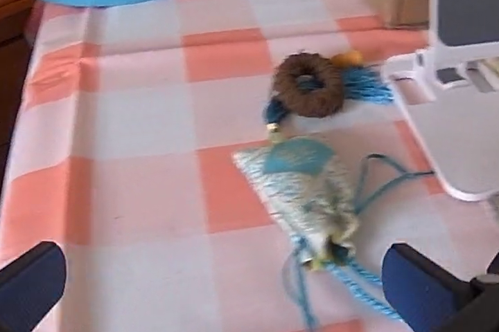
The phone stand is how far from the camera?
a: 14 centimeters
b: 8 centimeters
c: 4 centimeters
d: 26 centimeters
-> d
Grasp planning: width of the dark brown knitted hair scrunchie?
a: 4 centimeters
b: 2 centimeters
-> a
